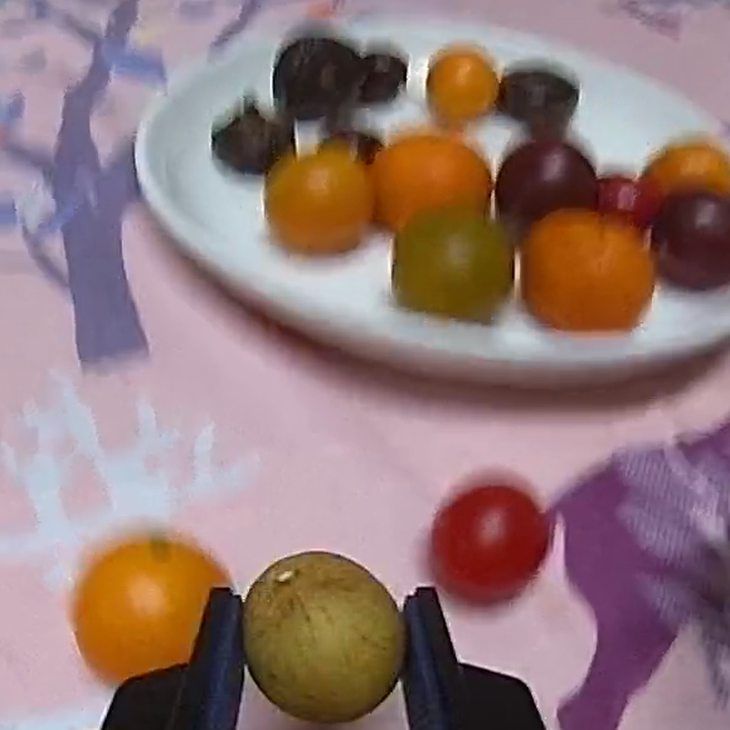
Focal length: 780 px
> If someone looks at this photo as it is, which side, right or left, should they search for the round white plate seen at (193, 102)?
A) left
B) right
A
> To avoid crossing, the arm entering from the image's left edge should take which object, the red tomato seen at (487, 546) or the tan round fruit seen at (326, 637)?
A) the tan round fruit
B) the red tomato
A
> To set a cup down right next to the round orange fruit seen at (584, 267), which side of the image should it go on, left or right?
A) left
B) right
B
> To get the round white plate seen at (193, 102) out of the picture by the longest sideways route, do I slide it right or left?
A) right
B) left
A
